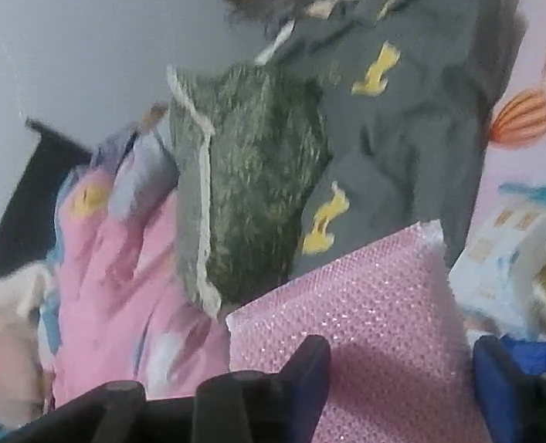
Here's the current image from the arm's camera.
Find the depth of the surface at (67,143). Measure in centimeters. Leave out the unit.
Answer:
234.6
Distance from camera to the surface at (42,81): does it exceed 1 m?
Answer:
yes
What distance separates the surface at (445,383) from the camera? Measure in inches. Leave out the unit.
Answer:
5.2
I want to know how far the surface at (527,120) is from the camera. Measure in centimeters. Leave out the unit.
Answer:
46.3
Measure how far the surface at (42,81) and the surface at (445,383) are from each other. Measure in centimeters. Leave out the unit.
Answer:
257.5
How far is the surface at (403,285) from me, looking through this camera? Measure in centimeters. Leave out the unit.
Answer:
14.1
